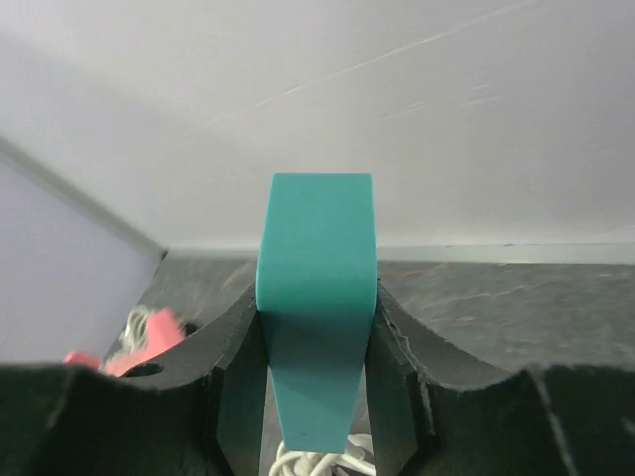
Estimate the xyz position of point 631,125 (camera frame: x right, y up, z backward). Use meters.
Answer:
(0.212, 0.076, -0.285)

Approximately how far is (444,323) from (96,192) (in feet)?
2.411

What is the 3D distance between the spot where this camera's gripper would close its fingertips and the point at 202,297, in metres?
0.632

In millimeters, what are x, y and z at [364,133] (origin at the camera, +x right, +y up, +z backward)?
(44, 97, -398)

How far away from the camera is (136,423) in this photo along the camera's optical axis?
0.153ft

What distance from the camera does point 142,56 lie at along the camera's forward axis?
432mm

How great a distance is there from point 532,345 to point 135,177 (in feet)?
2.037

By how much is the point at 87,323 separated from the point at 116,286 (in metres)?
0.095

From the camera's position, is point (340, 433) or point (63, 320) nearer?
point (340, 433)

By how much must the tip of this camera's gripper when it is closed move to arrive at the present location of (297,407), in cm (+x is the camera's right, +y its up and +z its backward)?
(-0.7, -4.2, -0.1)

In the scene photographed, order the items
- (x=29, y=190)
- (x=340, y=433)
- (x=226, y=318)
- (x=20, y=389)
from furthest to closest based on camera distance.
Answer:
(x=29, y=190)
(x=340, y=433)
(x=226, y=318)
(x=20, y=389)

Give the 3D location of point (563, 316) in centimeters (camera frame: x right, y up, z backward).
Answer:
(20.9, -6.7, -36.1)

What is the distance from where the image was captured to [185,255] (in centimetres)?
88.3

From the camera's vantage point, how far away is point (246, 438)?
0.309ft

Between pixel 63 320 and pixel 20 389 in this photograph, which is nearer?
pixel 20 389

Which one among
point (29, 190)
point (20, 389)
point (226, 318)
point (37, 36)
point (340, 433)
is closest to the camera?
point (20, 389)

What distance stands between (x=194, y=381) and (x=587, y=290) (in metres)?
0.390

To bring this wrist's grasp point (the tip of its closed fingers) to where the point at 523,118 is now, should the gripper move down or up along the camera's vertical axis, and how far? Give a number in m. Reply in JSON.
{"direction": "up", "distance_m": 0.106}

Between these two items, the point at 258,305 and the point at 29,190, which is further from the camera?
the point at 29,190

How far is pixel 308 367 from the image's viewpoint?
0.428ft

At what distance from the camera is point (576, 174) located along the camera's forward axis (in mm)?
337

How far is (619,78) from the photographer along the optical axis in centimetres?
26.2

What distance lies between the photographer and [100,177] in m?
0.772

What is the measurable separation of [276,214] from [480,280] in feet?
1.181

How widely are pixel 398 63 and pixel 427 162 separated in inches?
4.20

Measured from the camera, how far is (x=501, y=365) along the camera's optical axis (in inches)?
14.52

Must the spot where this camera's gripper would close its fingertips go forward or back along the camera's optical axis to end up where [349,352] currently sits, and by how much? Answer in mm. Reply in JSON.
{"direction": "back", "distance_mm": 26}
